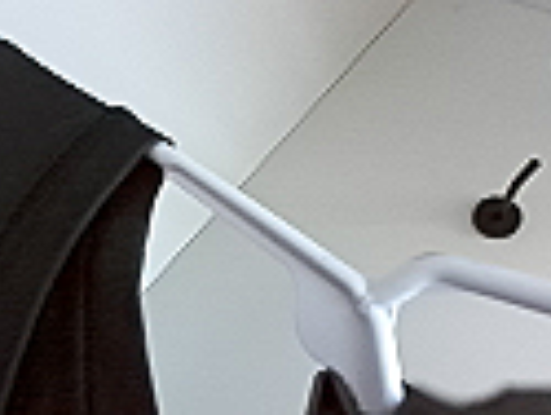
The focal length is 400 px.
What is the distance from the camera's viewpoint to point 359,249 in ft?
1.440

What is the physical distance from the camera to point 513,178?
415 mm

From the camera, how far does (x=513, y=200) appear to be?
404 millimetres

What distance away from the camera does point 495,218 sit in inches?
15.82
